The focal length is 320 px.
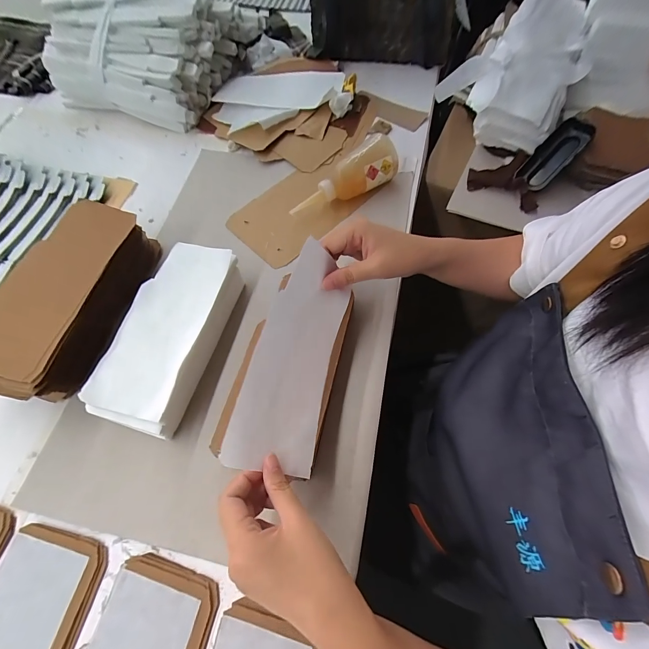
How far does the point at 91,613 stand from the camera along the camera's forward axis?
29.4 cm

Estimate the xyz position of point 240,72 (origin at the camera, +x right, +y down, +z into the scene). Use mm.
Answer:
(-167, -500, 631)

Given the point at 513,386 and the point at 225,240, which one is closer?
the point at 513,386

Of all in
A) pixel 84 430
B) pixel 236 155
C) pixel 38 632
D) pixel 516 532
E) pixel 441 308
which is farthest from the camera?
pixel 441 308

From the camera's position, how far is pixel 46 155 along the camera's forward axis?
0.574 metres

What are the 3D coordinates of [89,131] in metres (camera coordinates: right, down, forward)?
(-0.427, -0.351, 0.577)

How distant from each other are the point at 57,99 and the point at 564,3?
916 mm

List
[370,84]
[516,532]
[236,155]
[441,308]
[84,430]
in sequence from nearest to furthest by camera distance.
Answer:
[516,532] < [84,430] < [236,155] < [370,84] < [441,308]

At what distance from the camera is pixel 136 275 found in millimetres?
410

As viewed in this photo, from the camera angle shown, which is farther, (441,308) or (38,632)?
(441,308)

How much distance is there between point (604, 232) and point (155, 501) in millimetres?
496

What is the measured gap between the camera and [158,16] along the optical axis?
0.512 meters

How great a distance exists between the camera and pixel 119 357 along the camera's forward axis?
0.347 meters

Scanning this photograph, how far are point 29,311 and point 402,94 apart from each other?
2.528 ft

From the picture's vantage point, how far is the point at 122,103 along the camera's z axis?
553 mm

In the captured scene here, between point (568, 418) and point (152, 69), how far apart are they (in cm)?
72.8

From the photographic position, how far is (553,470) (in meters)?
0.234

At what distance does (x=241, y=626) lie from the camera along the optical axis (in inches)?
11.06

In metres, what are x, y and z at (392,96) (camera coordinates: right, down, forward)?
(0.148, -0.499, 0.695)

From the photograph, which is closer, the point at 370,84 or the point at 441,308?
the point at 370,84

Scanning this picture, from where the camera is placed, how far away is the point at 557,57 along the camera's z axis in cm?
49.5

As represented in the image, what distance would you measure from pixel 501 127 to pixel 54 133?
2.553 ft

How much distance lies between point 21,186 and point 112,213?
0.852 feet
